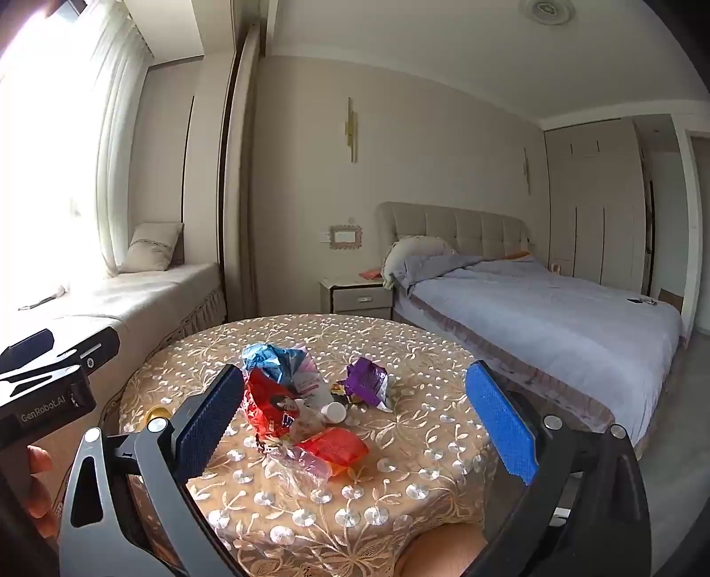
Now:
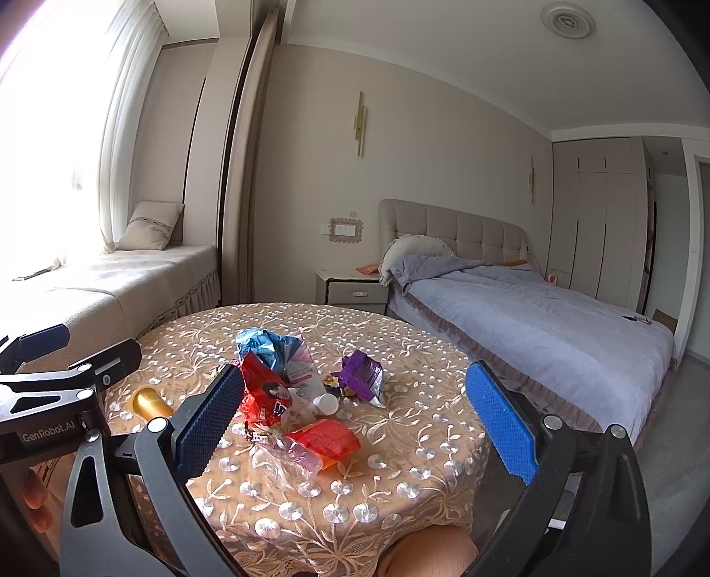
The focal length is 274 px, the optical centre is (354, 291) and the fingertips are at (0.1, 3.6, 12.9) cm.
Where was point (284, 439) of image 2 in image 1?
[294, 449]
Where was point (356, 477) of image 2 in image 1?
[367, 482]
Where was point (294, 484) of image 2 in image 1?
[306, 491]
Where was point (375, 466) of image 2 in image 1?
[385, 470]
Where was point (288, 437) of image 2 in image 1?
[297, 447]
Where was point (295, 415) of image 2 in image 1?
[304, 425]
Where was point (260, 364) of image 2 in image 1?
[266, 378]
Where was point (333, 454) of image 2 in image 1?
[342, 461]
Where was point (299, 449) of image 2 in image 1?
[309, 458]
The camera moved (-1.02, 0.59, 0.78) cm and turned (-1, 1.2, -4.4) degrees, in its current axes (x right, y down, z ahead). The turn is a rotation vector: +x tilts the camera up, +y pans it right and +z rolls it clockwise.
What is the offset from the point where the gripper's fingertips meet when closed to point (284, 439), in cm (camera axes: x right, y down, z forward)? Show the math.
Match in image 1: (294, 449)
Lens distortion: too large to triangulate
Depth by eye ≈ 26.7 cm
Right of the camera ≈ -7.8 cm
Down from the camera ≈ 16.6 cm
Offset = (right, down, depth) − fingertips = (-7.8, 16.6, 26.7) − (0.1, 3.6, 12.9) = (-7.9, 13.0, 13.8) cm
Between the fingers? no
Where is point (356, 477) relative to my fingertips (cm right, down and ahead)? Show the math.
Match in image 1: (367, 482)
Lens distortion: too large to triangulate
Depth by eye ≈ 25.1 cm
Right of the camera ≈ 0.3 cm
Down from the camera ≈ 20.5 cm
Offset = (right, down, depth) − fingertips = (0.3, 20.5, 25.1) − (0.1, 3.6, 12.9) = (0.2, 16.9, 12.2) cm
Between the fingers? no
